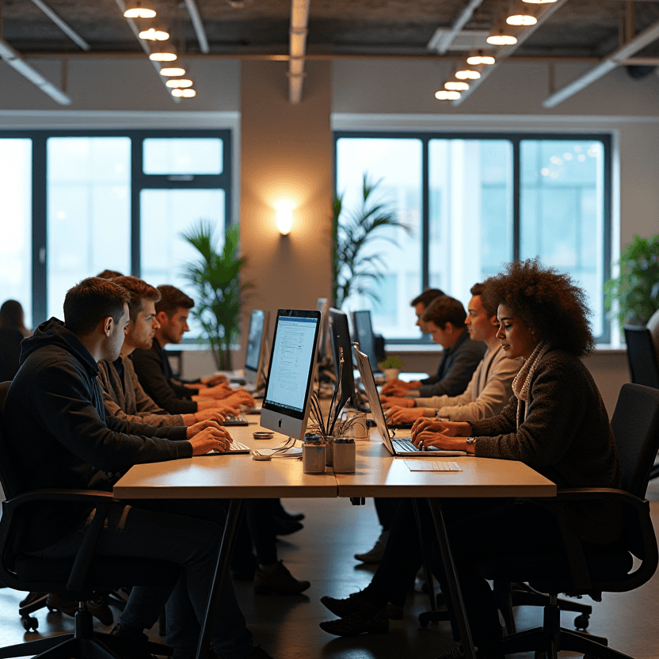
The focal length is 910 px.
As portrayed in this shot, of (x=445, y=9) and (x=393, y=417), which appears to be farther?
(x=445, y=9)

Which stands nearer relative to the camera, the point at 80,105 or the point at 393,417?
the point at 393,417

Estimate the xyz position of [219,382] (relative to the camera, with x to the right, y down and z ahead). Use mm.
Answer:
(-702, 340, 5766)

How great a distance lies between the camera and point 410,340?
10.1 meters

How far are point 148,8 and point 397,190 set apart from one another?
16.8 feet

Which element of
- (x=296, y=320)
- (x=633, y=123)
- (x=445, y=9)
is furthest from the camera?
(x=633, y=123)

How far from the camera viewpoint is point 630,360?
6161 mm

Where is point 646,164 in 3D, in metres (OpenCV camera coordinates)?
(3.47, -1.80, 9.87)

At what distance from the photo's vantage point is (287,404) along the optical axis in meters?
3.27

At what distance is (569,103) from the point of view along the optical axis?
9672mm

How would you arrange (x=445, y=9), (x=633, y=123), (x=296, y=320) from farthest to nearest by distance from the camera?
(x=633, y=123)
(x=445, y=9)
(x=296, y=320)

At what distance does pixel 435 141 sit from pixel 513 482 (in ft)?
26.2

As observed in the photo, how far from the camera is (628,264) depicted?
938 cm

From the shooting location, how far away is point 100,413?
2995 mm

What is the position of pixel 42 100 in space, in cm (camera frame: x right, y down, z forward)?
(-299, -238, 946)

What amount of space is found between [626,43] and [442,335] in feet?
12.2

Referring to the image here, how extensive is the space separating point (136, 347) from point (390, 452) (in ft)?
4.01

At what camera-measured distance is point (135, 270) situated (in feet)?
32.6

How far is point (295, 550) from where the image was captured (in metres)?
4.69

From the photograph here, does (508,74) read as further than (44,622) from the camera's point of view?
Yes

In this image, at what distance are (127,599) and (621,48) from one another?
234 inches

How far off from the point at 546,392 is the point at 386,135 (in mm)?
7662

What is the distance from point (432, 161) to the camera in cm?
1013
